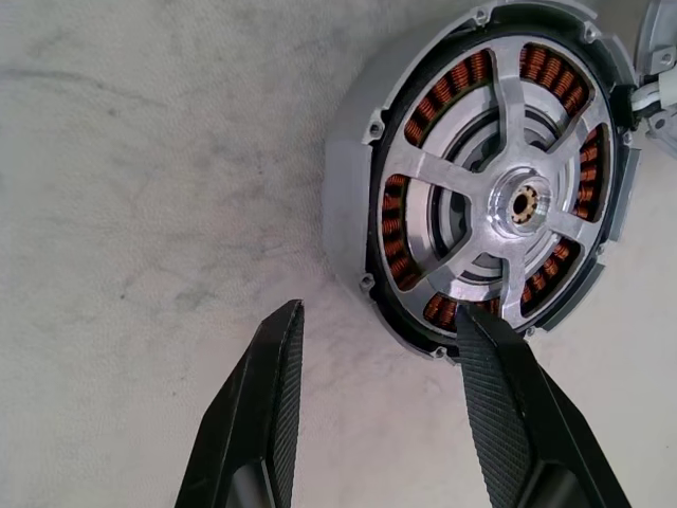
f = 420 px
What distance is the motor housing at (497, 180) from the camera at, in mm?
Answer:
That's 115 mm.
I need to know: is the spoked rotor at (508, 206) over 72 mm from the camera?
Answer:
yes
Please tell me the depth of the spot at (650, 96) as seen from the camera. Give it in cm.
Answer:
Its depth is about 12 cm.
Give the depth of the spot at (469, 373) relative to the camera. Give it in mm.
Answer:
Close to 91 mm.
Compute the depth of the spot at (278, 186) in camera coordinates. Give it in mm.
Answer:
Approximately 119 mm.
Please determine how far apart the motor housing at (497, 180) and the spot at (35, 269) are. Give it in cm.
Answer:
Best guess: 12 cm.
